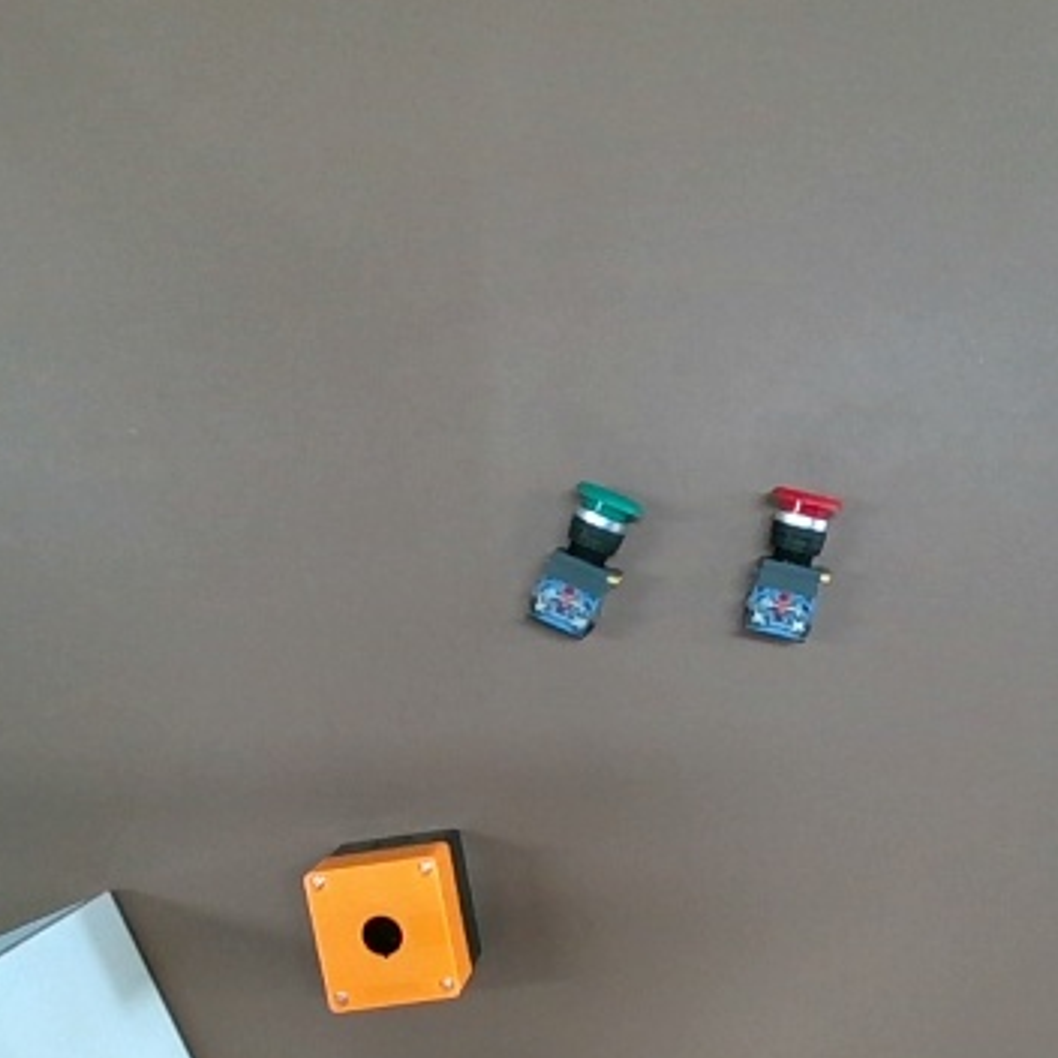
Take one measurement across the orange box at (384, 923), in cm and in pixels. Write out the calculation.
Real size ≈ 8.4 cm
Edge pixels: (314, 934), (471, 911)
Size in pixels = sqrt((471 - 314)^2 + (934 - 911)^2) = 159 px
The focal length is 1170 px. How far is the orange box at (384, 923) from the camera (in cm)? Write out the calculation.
Distance = focal length * real size / size in pixels = 1170 * 8.4 / 159 = 61.8 cm
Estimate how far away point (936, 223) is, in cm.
61.3
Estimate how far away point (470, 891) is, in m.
0.671
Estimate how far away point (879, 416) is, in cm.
62.9
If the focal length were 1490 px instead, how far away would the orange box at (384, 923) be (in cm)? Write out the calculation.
Distance = focal length * real size / size in pixels = 1490 * 8.4 / 159 = 78.7 cm
